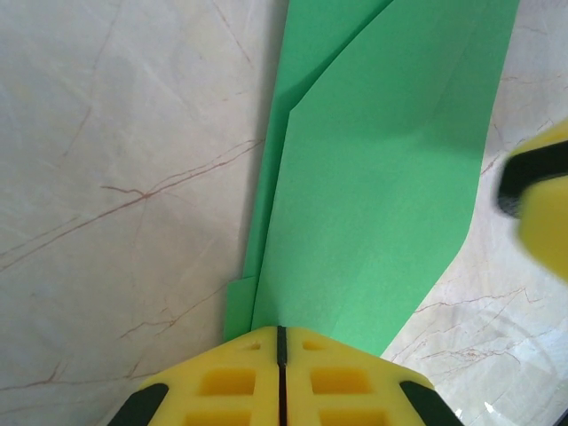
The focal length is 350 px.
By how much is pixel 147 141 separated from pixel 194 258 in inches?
1.04

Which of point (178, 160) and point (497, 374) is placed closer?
point (178, 160)

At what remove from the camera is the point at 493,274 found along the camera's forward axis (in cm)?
15.8

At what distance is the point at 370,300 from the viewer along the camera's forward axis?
0.112 metres

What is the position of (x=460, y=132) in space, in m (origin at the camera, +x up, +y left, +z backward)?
(0.028, -0.061, -0.117)

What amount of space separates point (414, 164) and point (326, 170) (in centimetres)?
3.6

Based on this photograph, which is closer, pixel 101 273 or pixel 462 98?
pixel 101 273

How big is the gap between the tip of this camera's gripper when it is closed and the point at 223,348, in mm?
22

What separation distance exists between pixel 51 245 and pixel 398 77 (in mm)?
90

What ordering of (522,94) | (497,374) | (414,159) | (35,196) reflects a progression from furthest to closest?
(497,374) → (522,94) → (414,159) → (35,196)

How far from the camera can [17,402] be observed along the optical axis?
0.064 m

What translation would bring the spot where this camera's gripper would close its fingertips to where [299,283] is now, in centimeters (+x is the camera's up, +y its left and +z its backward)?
(1.7, -0.5, 0.0)

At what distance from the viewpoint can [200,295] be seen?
0.079 metres

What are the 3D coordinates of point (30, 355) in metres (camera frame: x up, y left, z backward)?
(-0.026, 0.045, -0.063)

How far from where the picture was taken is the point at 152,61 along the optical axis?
62 millimetres

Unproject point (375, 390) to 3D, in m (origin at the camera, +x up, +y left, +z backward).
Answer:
(-0.031, -0.017, -0.060)

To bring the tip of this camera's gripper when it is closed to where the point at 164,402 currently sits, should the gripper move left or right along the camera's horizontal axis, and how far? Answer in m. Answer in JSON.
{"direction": "left", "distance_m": 0.020}

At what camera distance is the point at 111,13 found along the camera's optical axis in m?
0.057

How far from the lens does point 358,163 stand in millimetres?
94

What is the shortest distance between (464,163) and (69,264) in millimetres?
123

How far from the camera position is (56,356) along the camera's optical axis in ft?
0.215

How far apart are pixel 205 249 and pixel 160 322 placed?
1.8 cm

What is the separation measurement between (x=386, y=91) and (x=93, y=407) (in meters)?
0.101

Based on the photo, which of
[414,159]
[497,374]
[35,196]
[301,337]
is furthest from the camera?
[497,374]

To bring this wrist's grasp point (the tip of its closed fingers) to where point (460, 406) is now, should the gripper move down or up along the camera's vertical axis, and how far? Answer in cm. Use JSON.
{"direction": "down", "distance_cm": 6.1}

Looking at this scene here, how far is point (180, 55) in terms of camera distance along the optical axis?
6.5cm

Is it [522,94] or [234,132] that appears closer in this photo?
[234,132]
